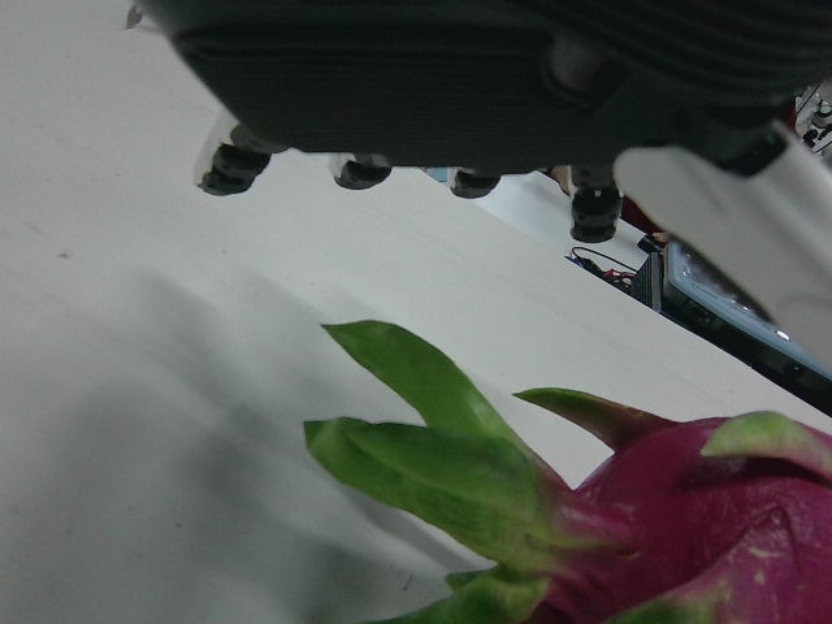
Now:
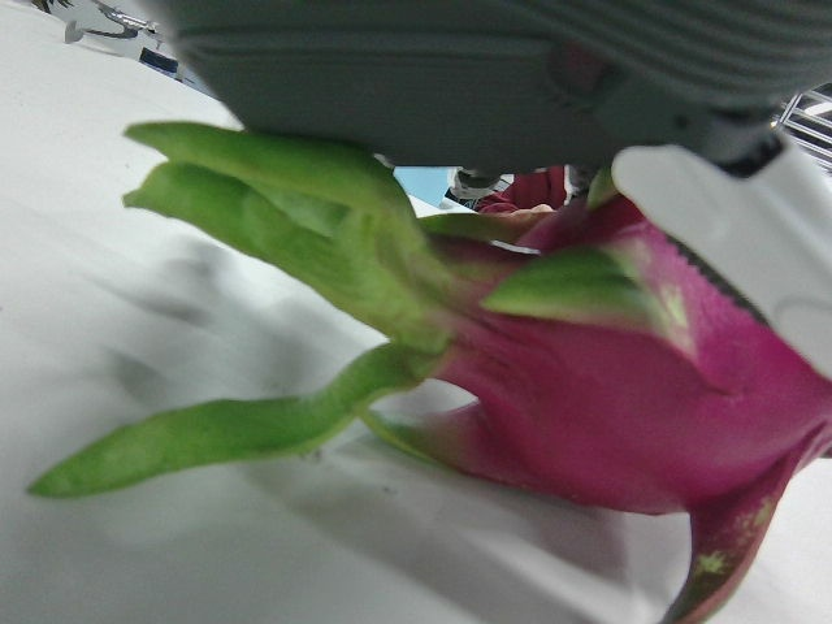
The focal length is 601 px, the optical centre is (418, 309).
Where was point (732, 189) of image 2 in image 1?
moved
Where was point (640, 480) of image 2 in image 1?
out of view
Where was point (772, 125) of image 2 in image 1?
on the gripper
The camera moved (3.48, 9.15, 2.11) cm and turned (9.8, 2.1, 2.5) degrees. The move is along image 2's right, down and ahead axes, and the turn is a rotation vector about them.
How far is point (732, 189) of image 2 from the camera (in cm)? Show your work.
In image 1: it moved, so can't triangulate
Depth by eye ≈ 8.0 cm
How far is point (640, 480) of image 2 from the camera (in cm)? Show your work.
In image 1: out of view, so can't triangulate
Depth by eye ≈ 14.9 cm
